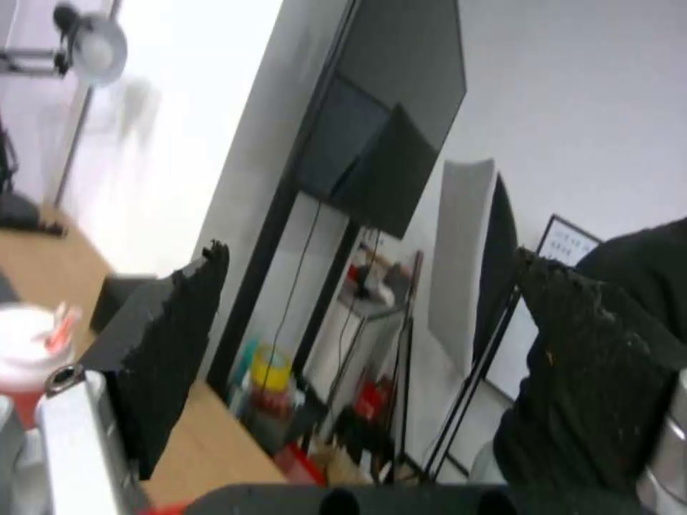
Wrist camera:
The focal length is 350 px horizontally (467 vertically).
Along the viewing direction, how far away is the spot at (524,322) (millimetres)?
2143mm

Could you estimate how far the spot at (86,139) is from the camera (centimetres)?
101.2cm

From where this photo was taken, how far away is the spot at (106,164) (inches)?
38.2in

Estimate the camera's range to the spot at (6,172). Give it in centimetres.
84.4cm

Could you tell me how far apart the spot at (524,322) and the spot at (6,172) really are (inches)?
94.0in

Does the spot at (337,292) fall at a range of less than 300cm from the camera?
yes

